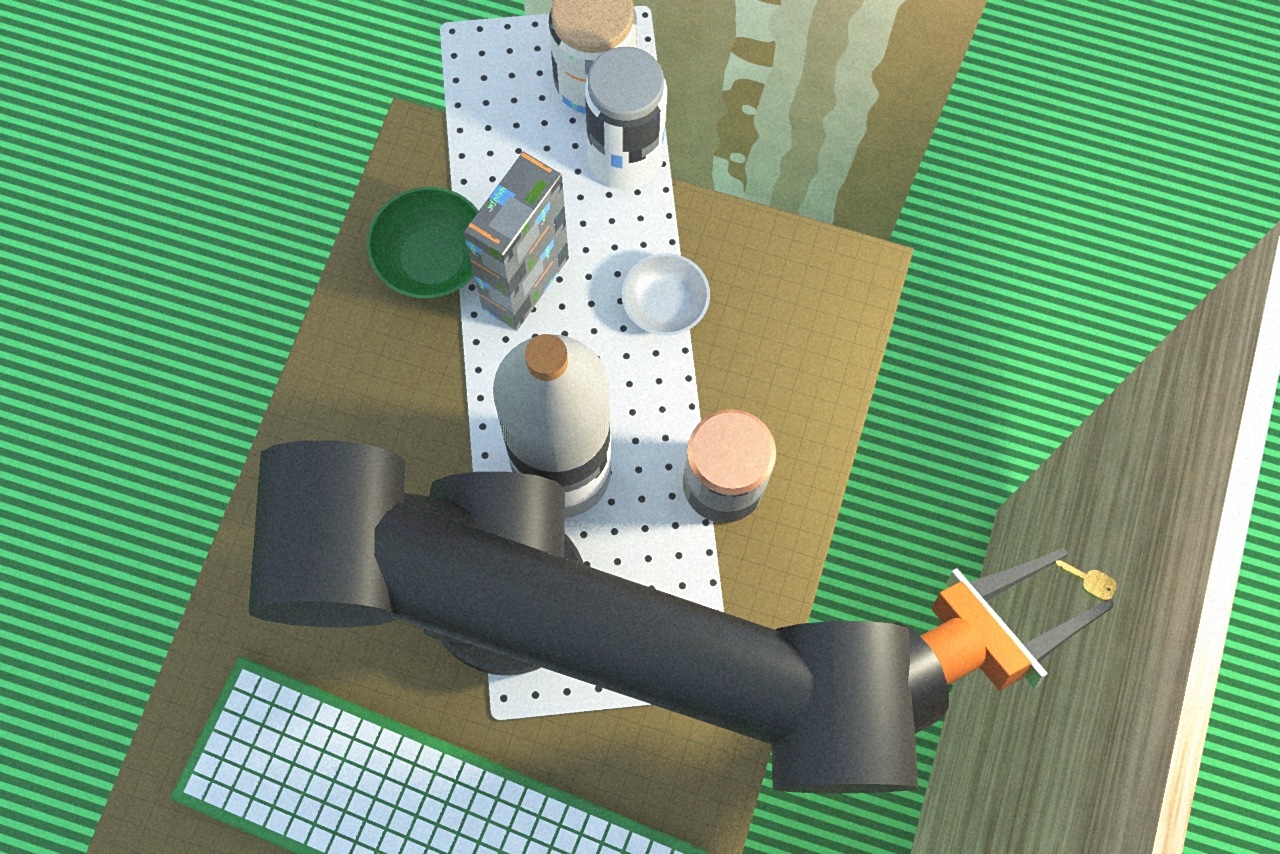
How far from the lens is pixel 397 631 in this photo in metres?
1.334

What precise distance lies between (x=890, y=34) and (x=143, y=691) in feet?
4.245

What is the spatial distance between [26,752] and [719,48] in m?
1.299

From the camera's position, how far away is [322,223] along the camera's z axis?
226.6cm

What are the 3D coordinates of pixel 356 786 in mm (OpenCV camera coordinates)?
(-239, 302, 1281)

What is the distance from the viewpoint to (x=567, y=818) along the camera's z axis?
50.10 inches

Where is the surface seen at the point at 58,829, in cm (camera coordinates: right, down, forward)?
(-76.6, 53.0, 200.6)

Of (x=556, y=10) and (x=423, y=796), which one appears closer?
(x=423, y=796)

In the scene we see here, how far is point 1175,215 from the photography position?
228.6 cm

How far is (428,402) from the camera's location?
1.396 metres

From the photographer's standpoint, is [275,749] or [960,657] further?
[275,749]

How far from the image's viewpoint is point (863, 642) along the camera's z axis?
1110mm

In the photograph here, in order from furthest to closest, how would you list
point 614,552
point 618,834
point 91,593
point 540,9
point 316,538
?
point 91,593, point 540,9, point 614,552, point 618,834, point 316,538

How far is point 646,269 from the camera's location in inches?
55.89

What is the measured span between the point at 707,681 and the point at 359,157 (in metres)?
1.417

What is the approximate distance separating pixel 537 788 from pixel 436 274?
481mm

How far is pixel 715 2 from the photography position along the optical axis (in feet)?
5.943
